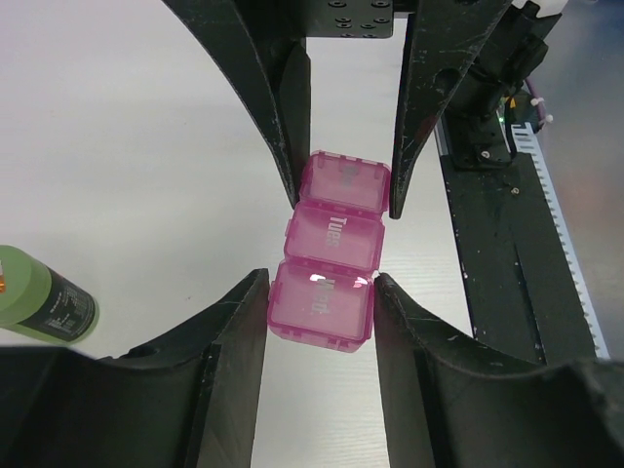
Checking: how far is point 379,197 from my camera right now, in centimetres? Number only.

16.9

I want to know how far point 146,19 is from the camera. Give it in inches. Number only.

20.3

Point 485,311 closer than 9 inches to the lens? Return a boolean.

false

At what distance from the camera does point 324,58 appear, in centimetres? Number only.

50.9

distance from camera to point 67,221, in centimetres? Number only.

37.8

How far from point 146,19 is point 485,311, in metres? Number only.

0.560

